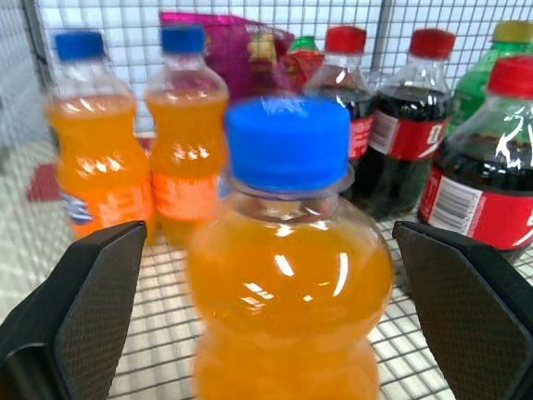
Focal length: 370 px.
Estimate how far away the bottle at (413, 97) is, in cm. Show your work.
Real size ≈ 15.9 cm
Endpoints: (384, 217), (431, 29)
Size in the image = √((431 - 384)² + (217 - 29)²) = 194 px
Depth = focal length × real size / size in the image = 370 × 15.9 / 194 = 30.3 cm
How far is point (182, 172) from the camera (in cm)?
26.6
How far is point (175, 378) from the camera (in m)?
0.21
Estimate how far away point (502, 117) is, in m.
0.19
